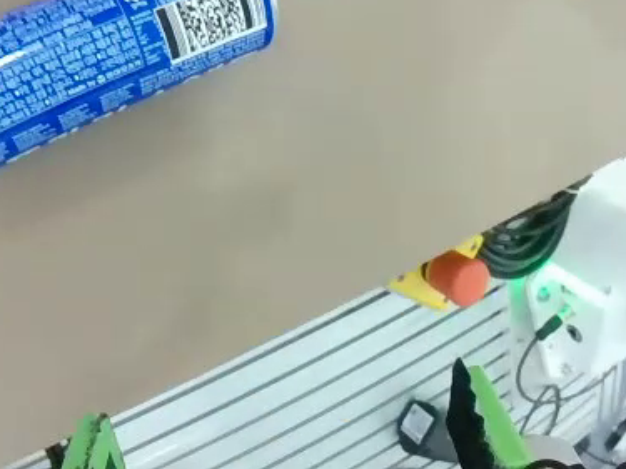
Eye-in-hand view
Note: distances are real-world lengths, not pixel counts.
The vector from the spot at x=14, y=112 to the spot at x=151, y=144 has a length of 82 mm.
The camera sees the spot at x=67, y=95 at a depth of 192 mm.
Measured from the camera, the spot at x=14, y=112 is 184 mm away.
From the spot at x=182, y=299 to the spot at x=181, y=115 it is 90 mm.
